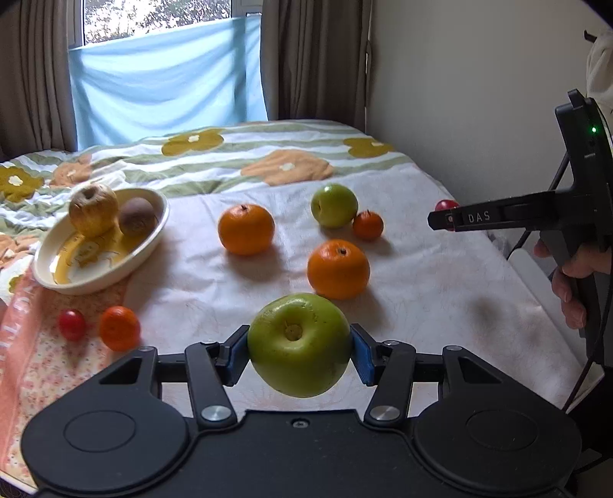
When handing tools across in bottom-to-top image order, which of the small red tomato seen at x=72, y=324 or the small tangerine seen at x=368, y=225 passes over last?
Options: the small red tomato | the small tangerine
the small tangerine
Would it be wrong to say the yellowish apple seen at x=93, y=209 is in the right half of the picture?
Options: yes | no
yes
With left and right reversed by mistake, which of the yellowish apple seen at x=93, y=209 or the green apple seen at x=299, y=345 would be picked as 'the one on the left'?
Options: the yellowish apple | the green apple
the green apple
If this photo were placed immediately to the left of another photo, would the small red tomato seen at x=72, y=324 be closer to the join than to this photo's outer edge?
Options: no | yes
no
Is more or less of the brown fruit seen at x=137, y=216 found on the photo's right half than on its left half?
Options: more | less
less
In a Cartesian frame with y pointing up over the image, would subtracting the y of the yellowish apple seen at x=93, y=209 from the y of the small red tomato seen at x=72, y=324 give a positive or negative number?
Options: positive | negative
negative
